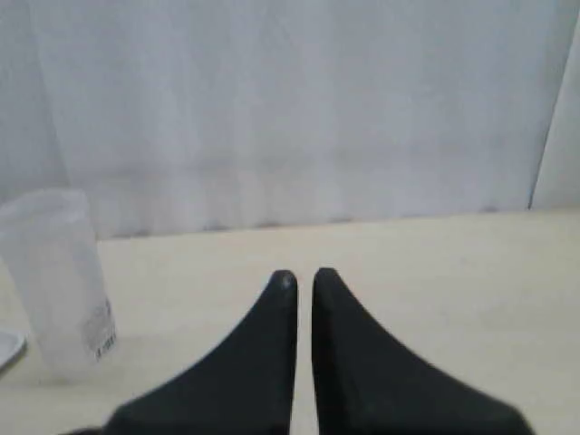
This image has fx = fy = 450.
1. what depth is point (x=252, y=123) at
0.660 m.
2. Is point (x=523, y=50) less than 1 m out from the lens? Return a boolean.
True
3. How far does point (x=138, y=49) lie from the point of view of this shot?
0.621 m.
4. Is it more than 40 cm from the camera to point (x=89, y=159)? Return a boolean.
True
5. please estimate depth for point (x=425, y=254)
0.605 m.
